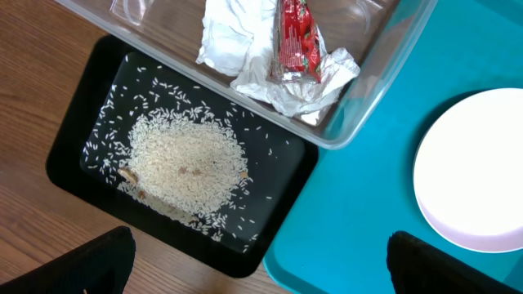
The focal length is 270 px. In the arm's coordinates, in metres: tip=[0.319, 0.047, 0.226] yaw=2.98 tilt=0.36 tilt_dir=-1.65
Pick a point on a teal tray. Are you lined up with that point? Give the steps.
Teal tray: pixel (355, 205)
Spot straight below the gripper: (267, 157)
Error right in the image: about 0.109 m
Error up in the image: about -0.058 m
Image right, in the arm's axes = (cos(yaw), sin(yaw)) = (cos(2.98), sin(2.98)) = (-0.987, 0.161)
Image up, in the arm's axes = (-sin(yaw), cos(yaw)) = (-0.161, -0.987)
Move = error right * image right + error up * image up = 0.109 * (-0.987, 0.161) + (-0.058) * (-0.161, -0.987) = (-0.098, 0.075) m
Goal = tip + move = (0.319, 0.047) + (-0.098, 0.075) = (0.221, 0.122) m
Length of the move = sqrt((-0.098)^2 + 0.075^2) = 0.123 m
Lined up (within 0.02 m)? 0.123 >= 0.02, so no
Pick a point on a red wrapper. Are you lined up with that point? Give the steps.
Red wrapper: pixel (295, 66)
Spot straight below the gripper: (267, 157)
Error right in the image: about 0.027 m
Error up in the image: about 0.099 m
Image right, in the arm's axes = (cos(yaw), sin(yaw)) = (cos(2.98), sin(2.98)) = (-0.987, 0.161)
Image up, in the arm's axes = (-sin(yaw), cos(yaw)) = (-0.161, -0.987)
Move = error right * image right + error up * image up = 0.027 * (-0.987, 0.161) + 0.099 * (-0.161, -0.987) = (-0.043, -0.093) m
Goal = tip + move = (0.319, 0.047) + (-0.043, -0.093) = (0.276, -0.046) m
Length of the move = sqrt((-0.043)^2 + (-0.093)^2) = 0.102 m
Lined up (within 0.02 m)? 0.102 >= 0.02, so no
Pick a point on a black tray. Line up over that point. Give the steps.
Black tray: pixel (222, 254)
Spot straight below the gripper: (267, 157)
Error right in the image: about -0.055 m
Error up in the image: about -0.122 m
Image right, in the arm's axes = (cos(yaw), sin(yaw)) = (cos(2.98), sin(2.98)) = (-0.987, 0.161)
Image up, in the arm's axes = (-sin(yaw), cos(yaw)) = (-0.161, -0.987)
Move = error right * image right + error up * image up = -0.055 * (-0.987, 0.161) + (-0.122) * (-0.161, -0.987) = (0.074, 0.112) m
Goal = tip + move = (0.319, 0.047) + (0.074, 0.112) = (0.393, 0.159) m
Length of the move = sqrt(0.074^2 + 0.112^2) = 0.134 m
Lined up already (within 0.02 m)? 0.134 >= 0.02, so no
